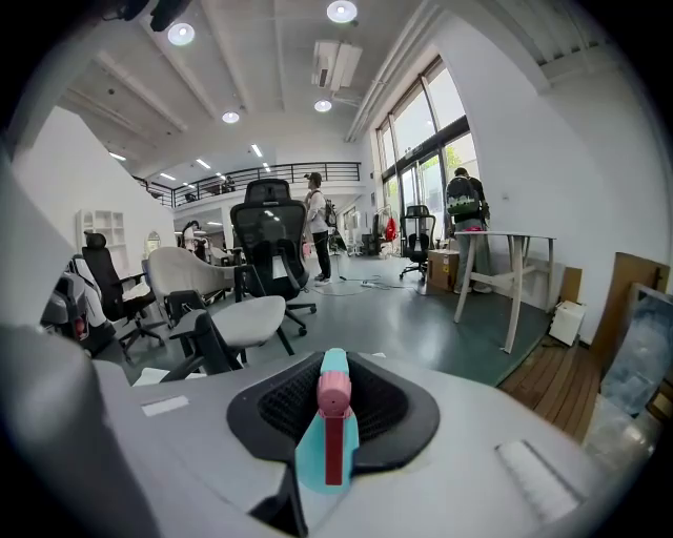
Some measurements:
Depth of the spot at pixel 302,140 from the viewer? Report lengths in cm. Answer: 492 cm.
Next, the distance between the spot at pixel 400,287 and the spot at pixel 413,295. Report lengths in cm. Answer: 34 cm.
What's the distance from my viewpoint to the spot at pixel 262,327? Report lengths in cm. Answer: 51 cm.
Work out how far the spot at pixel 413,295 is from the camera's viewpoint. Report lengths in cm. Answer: 182 cm.
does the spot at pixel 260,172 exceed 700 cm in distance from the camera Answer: No.
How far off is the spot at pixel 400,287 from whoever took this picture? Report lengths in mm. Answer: 2148 mm.
